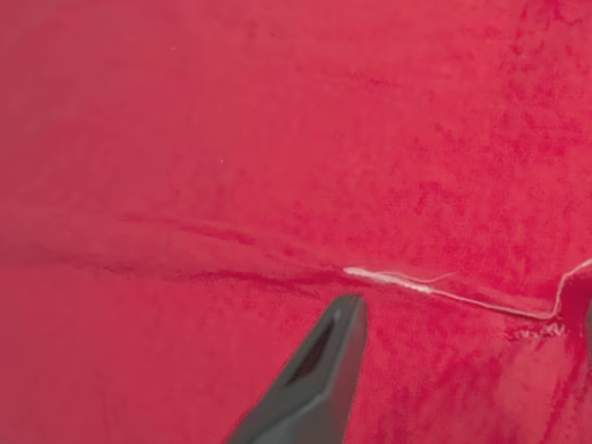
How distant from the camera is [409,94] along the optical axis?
0.206m

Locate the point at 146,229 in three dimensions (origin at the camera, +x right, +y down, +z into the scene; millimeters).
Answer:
(-49, 3, 211)

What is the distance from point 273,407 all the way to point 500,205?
111 mm

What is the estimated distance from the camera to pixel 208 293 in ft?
0.625

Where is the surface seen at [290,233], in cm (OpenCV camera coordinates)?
(-0.1, 0.4, 19.2)

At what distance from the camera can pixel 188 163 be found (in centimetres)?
22.7

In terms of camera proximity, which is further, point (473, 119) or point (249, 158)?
point (249, 158)

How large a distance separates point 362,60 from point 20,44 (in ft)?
0.587

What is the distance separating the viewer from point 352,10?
0.244 metres

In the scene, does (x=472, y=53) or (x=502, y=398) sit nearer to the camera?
(x=502, y=398)

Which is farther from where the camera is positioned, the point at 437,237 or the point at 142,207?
the point at 142,207

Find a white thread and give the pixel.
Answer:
(419, 285)

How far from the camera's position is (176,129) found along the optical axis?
0.787 ft

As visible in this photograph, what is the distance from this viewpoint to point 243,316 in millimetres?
181

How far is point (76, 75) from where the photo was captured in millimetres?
283

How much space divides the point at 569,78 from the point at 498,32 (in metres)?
0.039

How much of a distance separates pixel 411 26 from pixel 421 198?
85 mm

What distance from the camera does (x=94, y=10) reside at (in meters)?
0.311
